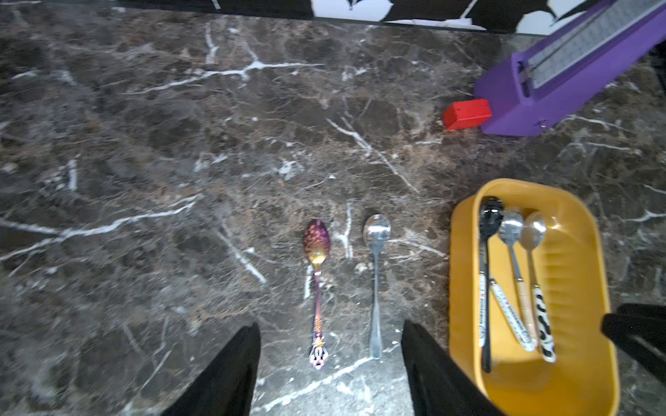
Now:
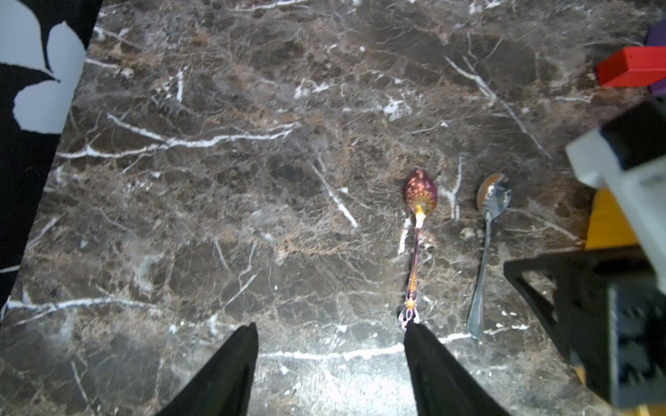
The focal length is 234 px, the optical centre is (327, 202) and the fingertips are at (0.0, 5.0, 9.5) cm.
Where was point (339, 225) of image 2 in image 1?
[249, 284]
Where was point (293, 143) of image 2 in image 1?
[198, 214]
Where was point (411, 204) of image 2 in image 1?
[310, 252]
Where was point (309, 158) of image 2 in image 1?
[214, 226]
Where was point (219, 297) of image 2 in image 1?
[133, 383]
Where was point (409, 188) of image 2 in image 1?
[308, 236]
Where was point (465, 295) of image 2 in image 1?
[365, 323]
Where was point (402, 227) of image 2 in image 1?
[305, 274]
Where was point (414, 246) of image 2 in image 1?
[316, 289]
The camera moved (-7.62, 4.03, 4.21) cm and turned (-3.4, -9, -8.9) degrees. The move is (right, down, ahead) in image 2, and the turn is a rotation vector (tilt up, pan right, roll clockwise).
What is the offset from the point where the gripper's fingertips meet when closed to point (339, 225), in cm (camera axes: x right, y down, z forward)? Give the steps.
Match in image 1: (249, 284)
Lens distortion: small
With the camera's turn undone = (249, 284) rotated by (3.4, 9, 8.9) degrees = (279, 256)
Disparity in x = 279 - 339 = -60 px
Pixels from centre = 279 - 327 = -48 px
Depth = (focal length * move right - pixels from centre * move ahead) / disparity = (234 * (-7.62) - (-48) * 4.21) / (-60) = (-1783.08 - (-202.08)) / (-60) = -1581 / (-60) = 26.4 cm
Right of the camera = (x - centre x) * depth / focal length = (339 - 327) * 26.4 / 234 = 1.4 cm
Down from the camera = (y - centre y) * depth / focal length = (225 - 202) * 26.4 / 234 = 2.6 cm
Offset = (right, down, depth) - fingertips = (1.4, 2.6, 26.4) - (0.0, 5.0, 9.5) = (1.4, -2.4, 16.9) cm
If I closed now, would that point be between the fingertips? no
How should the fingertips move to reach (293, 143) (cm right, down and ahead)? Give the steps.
Match in image 1: (198, 214)
Lens distortion: small
With the camera's turn undone = (198, 214) rotated by (3.4, 9, 8.9) degrees = (243, 184)
Disparity in x = 243 - 293 = -50 px
Pixels from centre = 243 - 327 = -84 px
Depth = (focal length * move right - pixels from centre * move ahead) / disparity = (234 * (-7.62) - (-84) * 4.21) / (-50) = (-1783.08 - (-353.64)) / (-50) = -1429.44 / (-50) = 28.6 cm
Right of the camera ~ -4.1 cm
Down from the camera ~ -6.7 cm
Offset = (right, down, depth) - fingertips = (-4.1, -6.7, 28.6) - (0.0, 5.0, 9.5) = (-4.1, -11.7, 19.1) cm
If I closed now, would that point be between the fingertips? no
